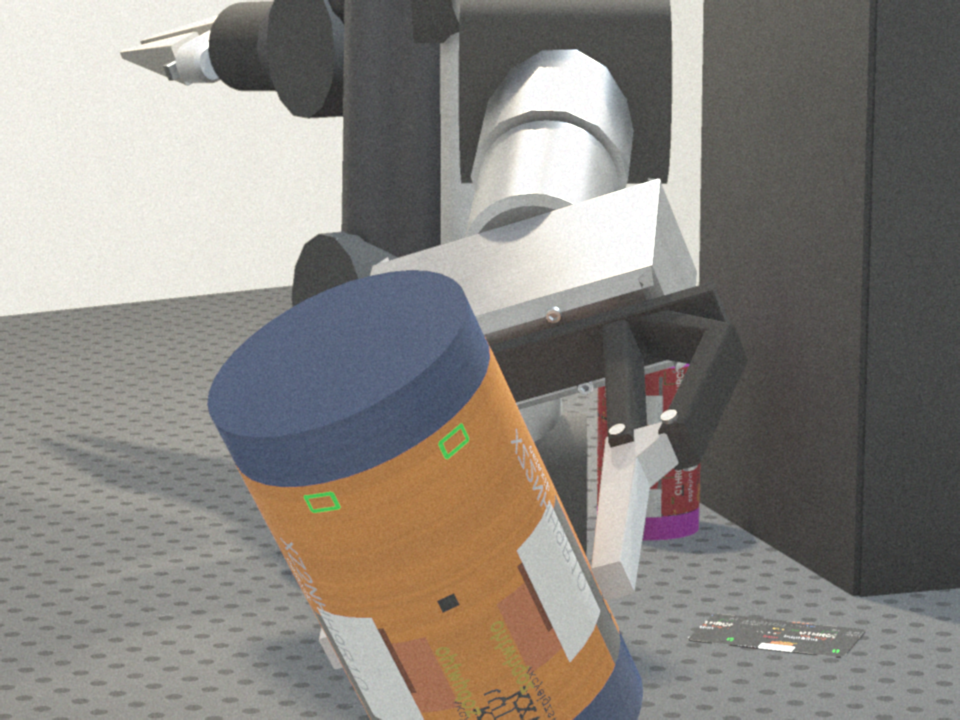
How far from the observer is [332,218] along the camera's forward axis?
4.130 m

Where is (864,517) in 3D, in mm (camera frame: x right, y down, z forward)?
(218, 89, 1439)

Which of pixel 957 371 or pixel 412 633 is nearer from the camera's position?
pixel 412 633

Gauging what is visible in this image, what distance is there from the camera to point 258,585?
147.2 centimetres

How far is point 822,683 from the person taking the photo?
50.88 inches

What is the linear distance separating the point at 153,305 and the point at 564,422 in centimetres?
137.2

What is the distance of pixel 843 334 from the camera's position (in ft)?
4.729

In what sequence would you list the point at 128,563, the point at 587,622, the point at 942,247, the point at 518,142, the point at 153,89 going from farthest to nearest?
1. the point at 153,89
2. the point at 128,563
3. the point at 942,247
4. the point at 518,142
5. the point at 587,622

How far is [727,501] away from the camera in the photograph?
162.0 cm

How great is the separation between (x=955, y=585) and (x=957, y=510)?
45mm

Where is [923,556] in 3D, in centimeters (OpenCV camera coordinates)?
(25.4, 11.3, 145.5)

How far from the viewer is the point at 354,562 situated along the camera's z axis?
0.608 metres

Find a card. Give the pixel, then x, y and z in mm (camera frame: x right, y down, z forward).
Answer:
(777, 635), at (161, 149, 1371)

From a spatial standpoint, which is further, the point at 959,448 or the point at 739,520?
the point at 739,520

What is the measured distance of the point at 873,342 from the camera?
142.1cm

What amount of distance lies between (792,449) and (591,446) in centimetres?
33.1

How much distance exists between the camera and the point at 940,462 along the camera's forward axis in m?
1.447

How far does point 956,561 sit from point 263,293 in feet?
3.833
